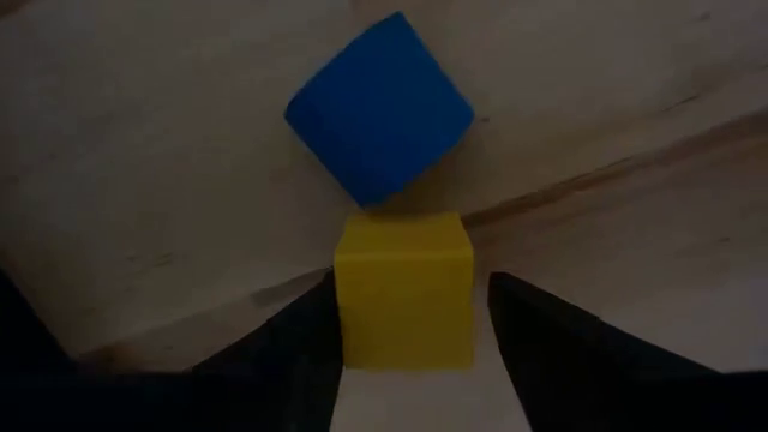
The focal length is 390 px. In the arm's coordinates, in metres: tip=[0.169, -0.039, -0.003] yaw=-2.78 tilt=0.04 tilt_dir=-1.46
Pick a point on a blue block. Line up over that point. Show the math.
Blue block: at (378, 107)
Where the gripper would land: (422, 287)
Offset right in the picture ~ -0.012 m
Offset up in the picture ~ 0.048 m
Picture right, in the arm's axes = (cos(yaw), sin(yaw)) = (cos(-2.78), sin(-2.78)) = (-0.935, -0.354)
Picture up, in the arm's axes = (-sin(yaw), cos(yaw)) = (0.354, -0.935)
Move = offset right * picture right + offset up * picture up = -0.012 * (-0.935, -0.354) + 0.048 * (0.354, -0.935) = (0.028, -0.041) m
New position = tip + move = (0.169, -0.039) + (0.028, -0.041) = (0.197, -0.080) m
Distance to move = sqrt(0.028**2 + (-0.041)**2) = 0.050 m
Lined up before the move (within 0.02 m)? 0.050 >= 0.02, so no
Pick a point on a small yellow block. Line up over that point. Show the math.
Small yellow block: at (402, 288)
Where the gripper would land: (422, 287)
Offset right in the picture ~ -0.006 m
Offset up in the picture ~ 0.014 m
Picture right, in the arm's axes = (cos(yaw), sin(yaw)) = (cos(-2.78), sin(-2.78)) = (-0.935, -0.354)
Picture up, in the arm's axes = (-sin(yaw), cos(yaw)) = (0.354, -0.935)
Move = offset right * picture right + offset up * picture up = -0.006 * (-0.935, -0.354) + 0.014 * (0.354, -0.935) = (0.011, -0.011) m
New position = tip + move = (0.169, -0.039) + (0.011, -0.011) = (0.180, -0.050) m
Distance to move = sqrt(0.011**2 + (-0.011)**2) = 0.016 m
Lined up before the move (within 0.02 m)? 0.016 < 0.02, so yes
